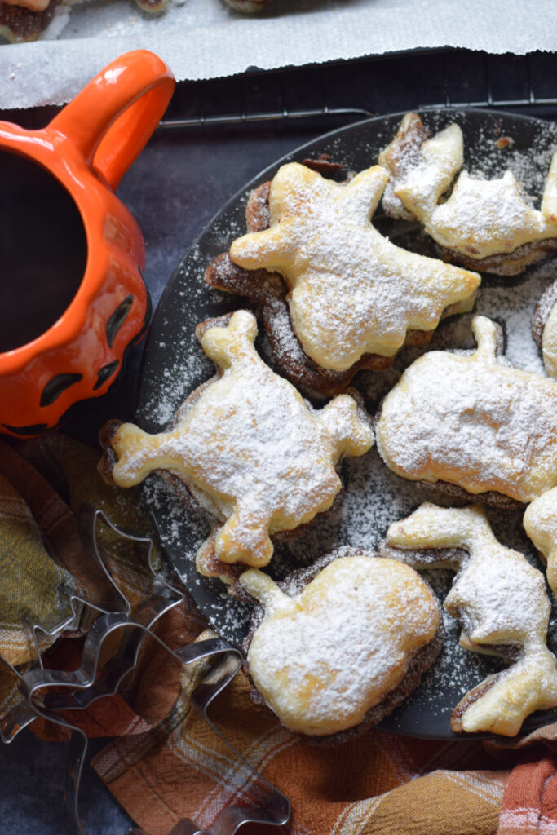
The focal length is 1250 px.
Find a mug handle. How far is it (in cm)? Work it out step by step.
Position in the image: (117, 112)
Opposite edges: (86, 161), (156, 56)
Size in pixels = √((156 - 86)² + (161 - 56)²) = 126 px
Physical size ≈ 4.3 cm
Distance = focal length × physical size / size in pixels = 1250 × 4.3 / 126 = 42.7 cm
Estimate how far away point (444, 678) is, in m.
0.487
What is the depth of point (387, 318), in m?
0.480
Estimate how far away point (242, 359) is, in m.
0.479
